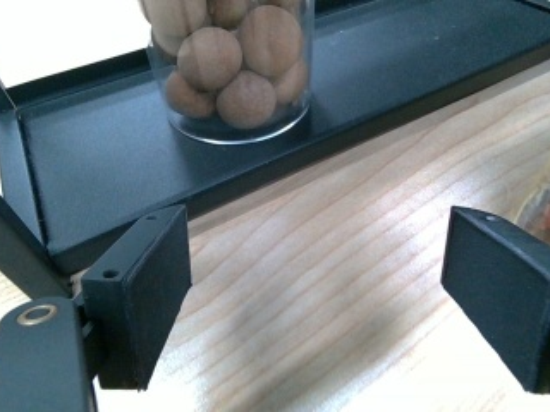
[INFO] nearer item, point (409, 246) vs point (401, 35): point (409, 246)
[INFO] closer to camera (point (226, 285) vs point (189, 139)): point (226, 285)
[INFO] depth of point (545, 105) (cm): 19.6
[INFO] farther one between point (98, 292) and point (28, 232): point (28, 232)
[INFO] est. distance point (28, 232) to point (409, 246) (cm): 13.3
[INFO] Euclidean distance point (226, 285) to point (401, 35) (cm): 17.1
